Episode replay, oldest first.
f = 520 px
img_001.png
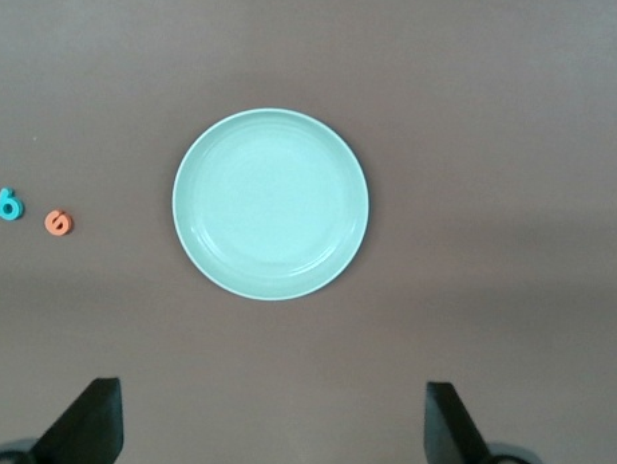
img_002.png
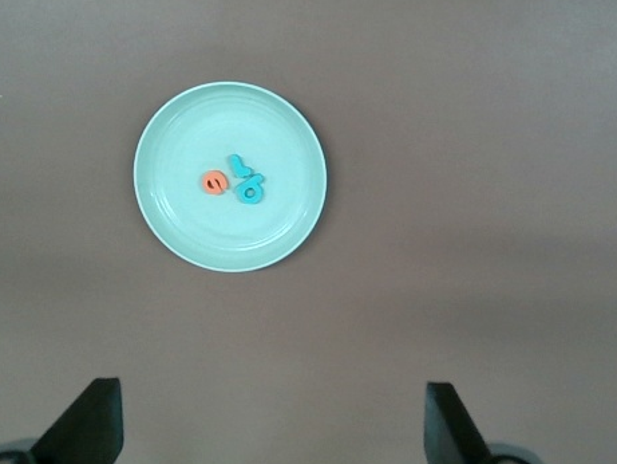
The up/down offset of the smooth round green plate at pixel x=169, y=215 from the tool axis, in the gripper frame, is 0.003 meters up.
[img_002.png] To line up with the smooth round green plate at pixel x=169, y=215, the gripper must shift left.
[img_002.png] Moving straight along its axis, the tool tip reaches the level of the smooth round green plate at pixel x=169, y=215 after 0.396 meters.
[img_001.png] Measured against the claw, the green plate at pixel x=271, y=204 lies left.
